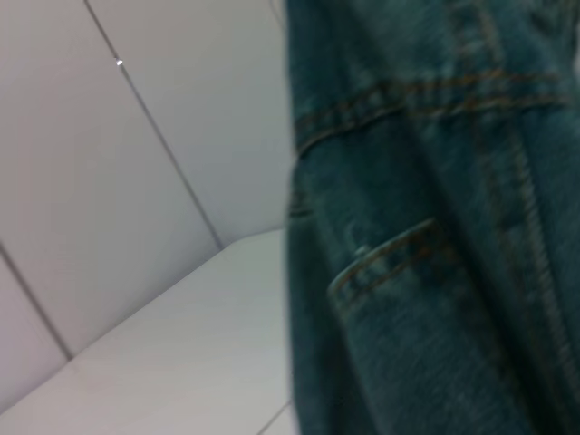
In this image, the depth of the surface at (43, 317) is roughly 852 mm.
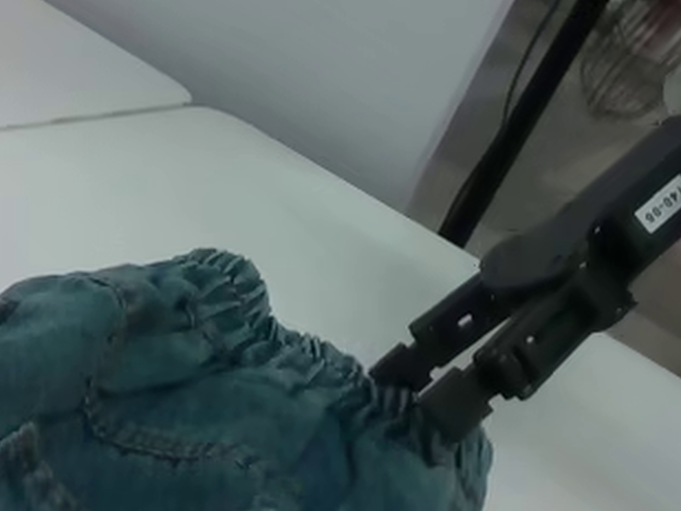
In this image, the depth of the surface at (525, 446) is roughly 593 mm.
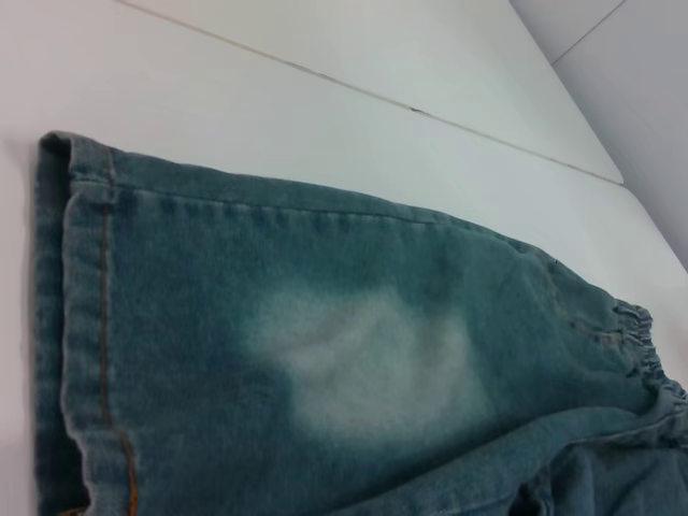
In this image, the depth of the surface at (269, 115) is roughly 402 mm.
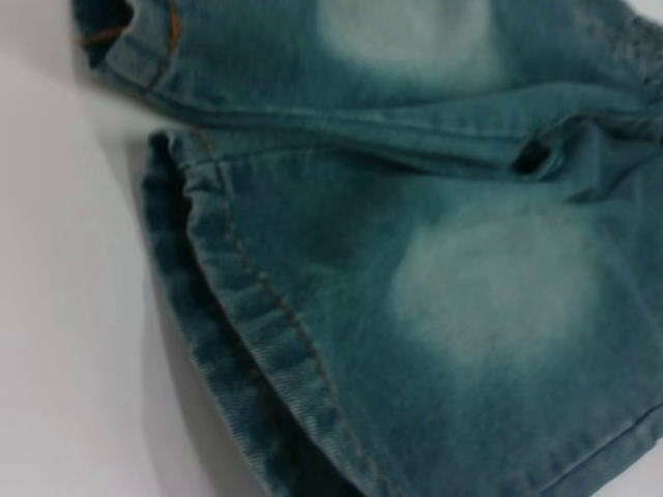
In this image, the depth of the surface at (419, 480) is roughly 220 mm.
